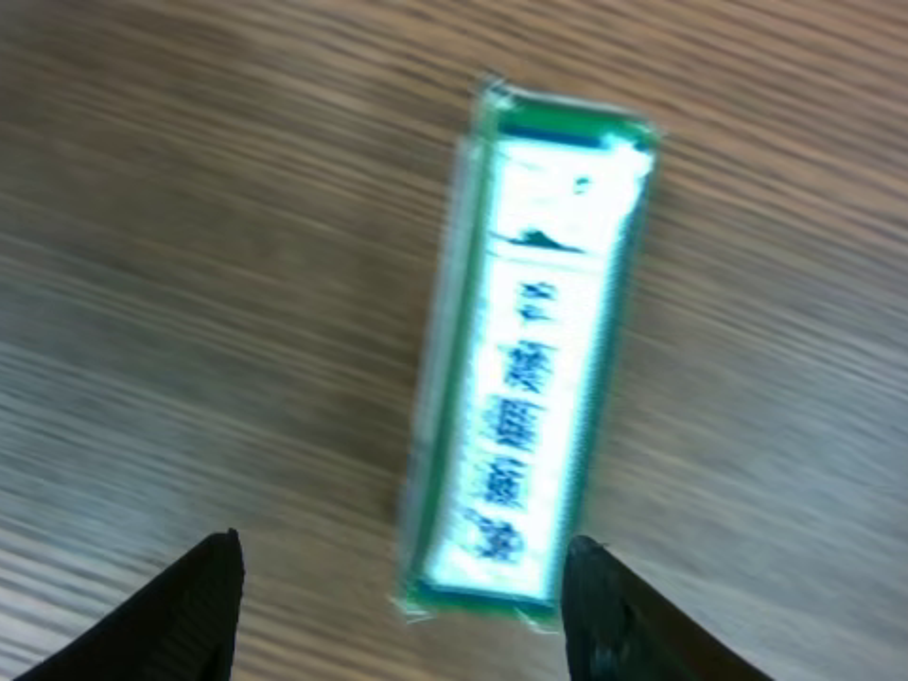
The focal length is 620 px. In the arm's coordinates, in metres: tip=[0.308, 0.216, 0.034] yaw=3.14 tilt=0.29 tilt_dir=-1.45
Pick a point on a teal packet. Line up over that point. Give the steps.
Teal packet: pixel (555, 157)
Going straight down, the gripper lands at: (408, 461)
Gap right in the picture ≈ 0.026 m
Gap up in the picture ≈ 0.064 m
Picture right, in the arm's axes = (cos(yaw), sin(yaw)) = (cos(3.14), sin(3.14)) = (-1.000, 0.002)
Picture up, in the arm's axes = (-sin(yaw), cos(yaw)) = (-0.002, -1.000)
Move = gap right × picture right + gap up × picture up = 0.026 × (-1.000, 0.002) + 0.064 × (-0.002, -1.000) = (-0.026, -0.064) m
New position = tip + move = (0.308, 0.216) + (-0.026, -0.064) = (0.282, 0.152) m
Length of the move = √((-0.026)² + (-0.064)²) = 0.069 m
Lined up before moving (within 0.02 m)? 0.069 ≥ 0.02, so no
